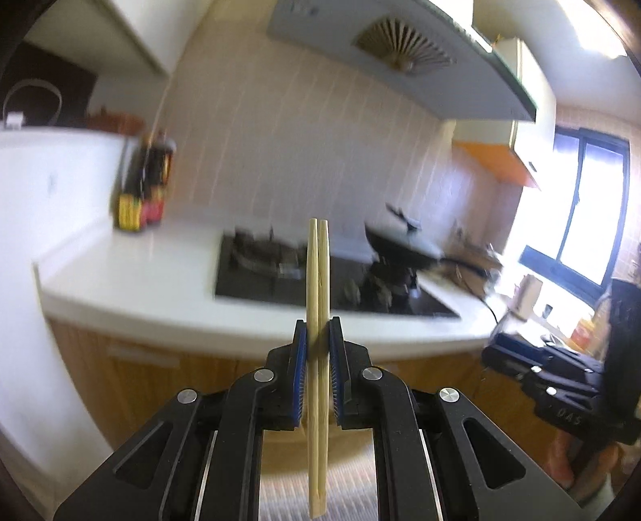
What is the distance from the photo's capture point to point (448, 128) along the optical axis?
990mm

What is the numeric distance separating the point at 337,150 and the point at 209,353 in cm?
82.2

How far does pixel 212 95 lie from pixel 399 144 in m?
0.772

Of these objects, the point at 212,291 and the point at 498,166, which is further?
the point at 498,166

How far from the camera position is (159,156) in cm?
57.2

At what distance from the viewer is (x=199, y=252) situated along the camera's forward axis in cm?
58.5

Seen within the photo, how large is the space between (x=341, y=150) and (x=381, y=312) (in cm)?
63.5

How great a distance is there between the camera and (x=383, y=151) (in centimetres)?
94.5

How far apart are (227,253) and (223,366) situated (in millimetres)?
319

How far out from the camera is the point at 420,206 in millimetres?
1108

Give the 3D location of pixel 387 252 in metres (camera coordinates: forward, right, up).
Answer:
(0.746, 0.206, 0.026)

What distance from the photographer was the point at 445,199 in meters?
1.141

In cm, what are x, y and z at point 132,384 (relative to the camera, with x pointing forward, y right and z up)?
(33.8, -36.9, -24.0)

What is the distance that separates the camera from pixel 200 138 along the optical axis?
2.343ft

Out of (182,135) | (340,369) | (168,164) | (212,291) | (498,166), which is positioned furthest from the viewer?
(498,166)

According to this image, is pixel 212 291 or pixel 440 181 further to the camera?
pixel 440 181

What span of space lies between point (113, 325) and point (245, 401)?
14.75 inches

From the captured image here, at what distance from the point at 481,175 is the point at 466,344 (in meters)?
1.058

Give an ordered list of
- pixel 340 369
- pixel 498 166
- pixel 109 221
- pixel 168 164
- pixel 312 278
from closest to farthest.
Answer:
pixel 340 369 → pixel 312 278 → pixel 109 221 → pixel 168 164 → pixel 498 166

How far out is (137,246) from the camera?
486 mm

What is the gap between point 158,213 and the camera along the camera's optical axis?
2.110 feet

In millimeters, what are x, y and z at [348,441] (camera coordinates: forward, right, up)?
(239, 33, -216)
